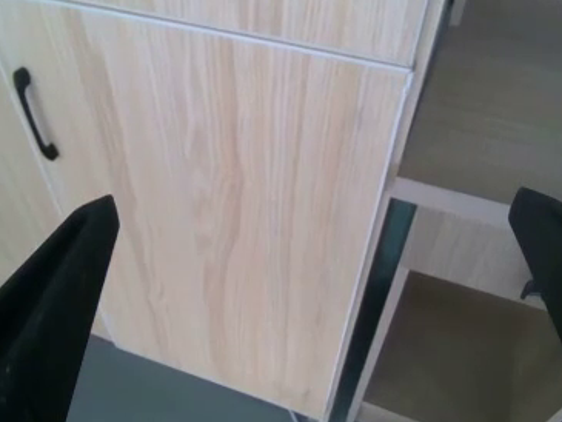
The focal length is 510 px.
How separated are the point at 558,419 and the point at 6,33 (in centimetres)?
89.4

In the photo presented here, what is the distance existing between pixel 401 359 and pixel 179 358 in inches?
17.65

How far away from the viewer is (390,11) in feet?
1.30

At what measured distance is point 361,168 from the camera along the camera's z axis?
51.0cm

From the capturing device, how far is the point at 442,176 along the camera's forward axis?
50.5cm

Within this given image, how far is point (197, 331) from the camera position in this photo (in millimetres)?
909

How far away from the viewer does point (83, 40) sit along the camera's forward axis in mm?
527

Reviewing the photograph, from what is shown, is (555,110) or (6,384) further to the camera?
(555,110)

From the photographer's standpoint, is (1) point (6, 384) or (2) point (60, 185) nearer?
(1) point (6, 384)

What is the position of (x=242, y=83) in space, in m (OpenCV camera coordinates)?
(-0.038, -0.121, 0.492)

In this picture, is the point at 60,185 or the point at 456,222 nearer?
the point at 456,222

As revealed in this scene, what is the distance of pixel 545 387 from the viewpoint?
31.45 inches

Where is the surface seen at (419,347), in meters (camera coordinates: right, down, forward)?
(0.270, 0.270, 0.998)

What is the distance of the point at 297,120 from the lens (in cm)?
49.9

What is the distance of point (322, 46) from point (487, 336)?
0.80 metres

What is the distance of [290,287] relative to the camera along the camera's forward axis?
70.2 cm

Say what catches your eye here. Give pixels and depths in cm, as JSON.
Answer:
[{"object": "wooden cabinet door", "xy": [219, 190], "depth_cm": 61.5}]

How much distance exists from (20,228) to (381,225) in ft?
2.23
